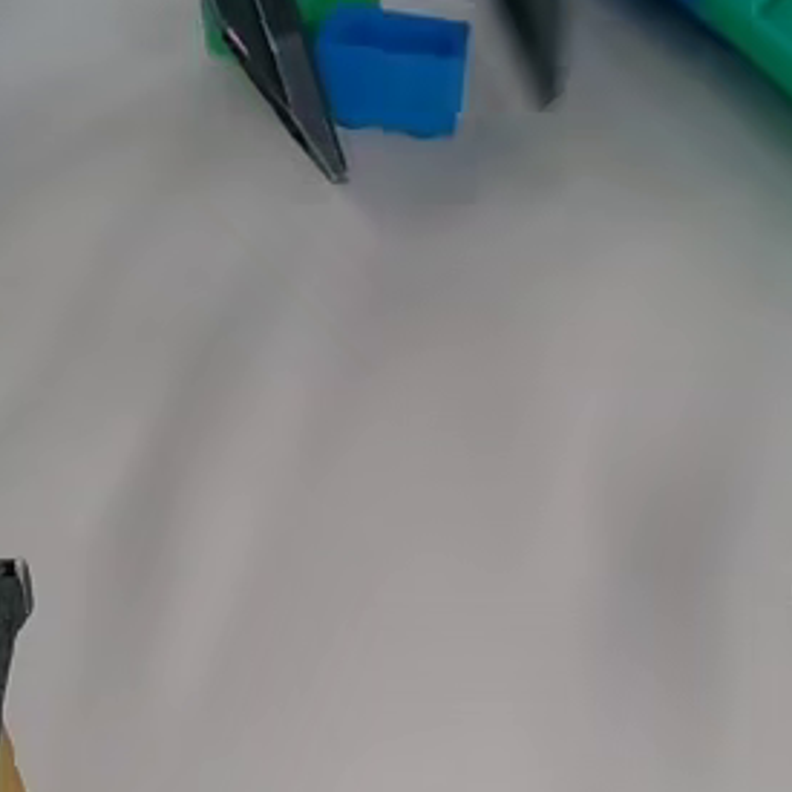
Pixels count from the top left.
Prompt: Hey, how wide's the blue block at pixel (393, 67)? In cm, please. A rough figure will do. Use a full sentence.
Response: Width-wise, the blue block at pixel (393, 67) comes in at 3 centimeters.

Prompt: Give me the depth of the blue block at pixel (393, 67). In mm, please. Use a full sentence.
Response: The estimated depth of the blue block at pixel (393, 67) from the camera is 247 millimeters.

